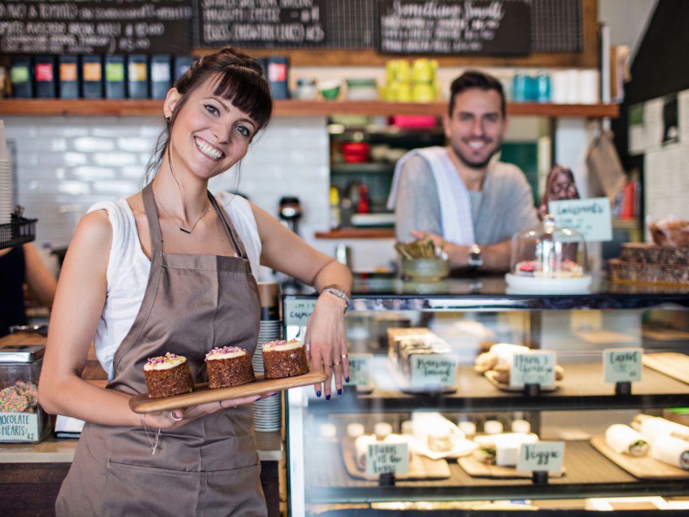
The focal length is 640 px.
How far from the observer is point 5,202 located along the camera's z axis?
6.44ft

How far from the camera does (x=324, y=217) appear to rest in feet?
16.1

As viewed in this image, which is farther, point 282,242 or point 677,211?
point 677,211

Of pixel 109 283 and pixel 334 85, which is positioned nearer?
pixel 109 283

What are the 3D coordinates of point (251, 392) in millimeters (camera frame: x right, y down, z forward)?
(-187, 269, 1286)

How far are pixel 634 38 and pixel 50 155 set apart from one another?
15.9 feet

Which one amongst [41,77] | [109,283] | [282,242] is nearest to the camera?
[109,283]

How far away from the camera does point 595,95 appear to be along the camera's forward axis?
4719 mm

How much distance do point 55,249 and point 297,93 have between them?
1.93m

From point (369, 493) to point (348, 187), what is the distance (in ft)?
13.6

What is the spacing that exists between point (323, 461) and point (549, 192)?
1.33m

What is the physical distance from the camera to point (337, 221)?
512 cm

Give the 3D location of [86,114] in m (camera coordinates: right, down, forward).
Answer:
(-1.80, -1.00, 4.48)

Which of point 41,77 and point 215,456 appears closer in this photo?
point 215,456

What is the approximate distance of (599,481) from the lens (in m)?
2.04

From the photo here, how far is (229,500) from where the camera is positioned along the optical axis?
1.43m

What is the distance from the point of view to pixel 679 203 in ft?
15.8

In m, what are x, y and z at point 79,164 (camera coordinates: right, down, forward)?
(-1.95, -0.69, 4.73)

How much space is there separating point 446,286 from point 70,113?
3.36 m

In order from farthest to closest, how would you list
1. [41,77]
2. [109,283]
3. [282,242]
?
[41,77] → [282,242] → [109,283]

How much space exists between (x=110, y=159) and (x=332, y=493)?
3.59m

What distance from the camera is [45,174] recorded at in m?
4.69

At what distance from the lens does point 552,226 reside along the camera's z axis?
2141 mm
